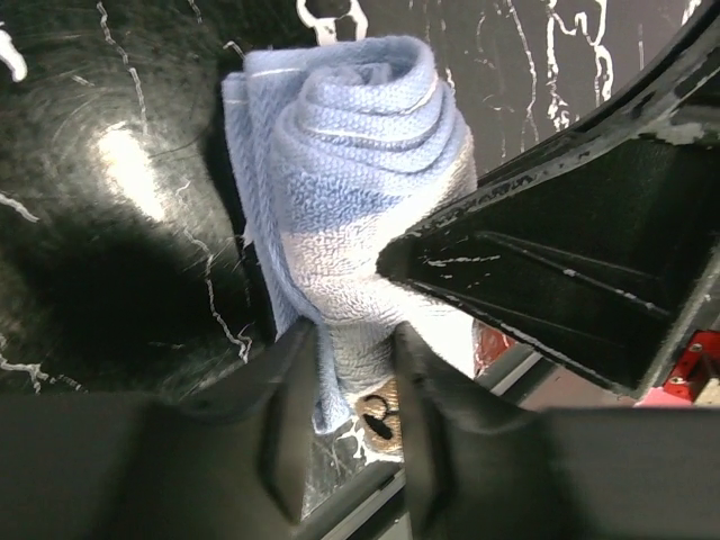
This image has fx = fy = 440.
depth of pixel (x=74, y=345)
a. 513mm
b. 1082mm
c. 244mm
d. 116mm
d
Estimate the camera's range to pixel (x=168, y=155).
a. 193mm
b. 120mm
b
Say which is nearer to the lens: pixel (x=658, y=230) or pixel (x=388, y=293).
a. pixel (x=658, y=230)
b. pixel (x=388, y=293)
a
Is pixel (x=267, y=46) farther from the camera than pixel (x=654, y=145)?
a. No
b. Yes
b
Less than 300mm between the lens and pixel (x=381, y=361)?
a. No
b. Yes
b
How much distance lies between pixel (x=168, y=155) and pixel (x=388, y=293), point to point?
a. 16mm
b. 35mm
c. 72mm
c
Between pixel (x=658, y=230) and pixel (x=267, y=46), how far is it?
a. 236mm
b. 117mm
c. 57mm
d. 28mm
b
